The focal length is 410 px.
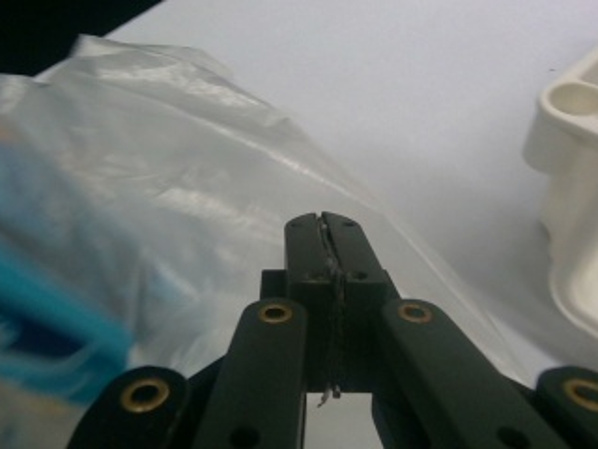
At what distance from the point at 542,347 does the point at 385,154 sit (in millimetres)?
125

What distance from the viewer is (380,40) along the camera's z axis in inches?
12.02

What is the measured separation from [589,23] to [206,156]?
0.268 m

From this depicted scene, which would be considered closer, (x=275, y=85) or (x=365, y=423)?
(x=365, y=423)

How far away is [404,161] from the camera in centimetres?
23.2

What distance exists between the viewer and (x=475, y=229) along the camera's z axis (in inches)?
7.89

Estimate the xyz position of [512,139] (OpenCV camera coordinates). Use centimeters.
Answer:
(11.8, -4.7, 22.8)

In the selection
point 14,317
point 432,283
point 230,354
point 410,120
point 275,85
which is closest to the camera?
point 230,354

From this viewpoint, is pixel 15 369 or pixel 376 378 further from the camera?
pixel 15 369

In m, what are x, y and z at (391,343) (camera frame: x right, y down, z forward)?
(0.015, 0.020, 0.068)

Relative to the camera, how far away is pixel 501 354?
0.545ft

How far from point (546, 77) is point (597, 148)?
6.39 inches

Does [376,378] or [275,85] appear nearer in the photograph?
[376,378]

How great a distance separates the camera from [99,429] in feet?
0.162

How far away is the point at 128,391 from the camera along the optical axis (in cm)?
5.6

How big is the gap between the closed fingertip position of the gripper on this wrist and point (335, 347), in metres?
0.035

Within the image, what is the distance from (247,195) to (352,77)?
12.0 cm

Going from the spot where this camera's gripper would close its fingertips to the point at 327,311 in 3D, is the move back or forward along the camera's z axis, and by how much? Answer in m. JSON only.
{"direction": "back", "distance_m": 0.031}

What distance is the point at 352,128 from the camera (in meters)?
0.255

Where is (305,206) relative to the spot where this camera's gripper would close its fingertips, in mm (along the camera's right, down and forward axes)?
(-1, -18, 112)

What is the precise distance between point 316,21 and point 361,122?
0.133m

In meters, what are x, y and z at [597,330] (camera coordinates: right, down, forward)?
(0.102, 0.036, 0.142)

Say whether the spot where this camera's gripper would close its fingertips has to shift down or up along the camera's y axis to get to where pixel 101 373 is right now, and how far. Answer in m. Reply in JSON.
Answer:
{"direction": "down", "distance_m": 0.038}

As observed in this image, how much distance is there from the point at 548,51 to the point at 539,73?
2.5cm

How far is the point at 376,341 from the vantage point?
0.079m

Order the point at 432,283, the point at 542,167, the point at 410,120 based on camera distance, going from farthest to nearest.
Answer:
the point at 410,120, the point at 432,283, the point at 542,167

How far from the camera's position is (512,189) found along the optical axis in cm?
21.0
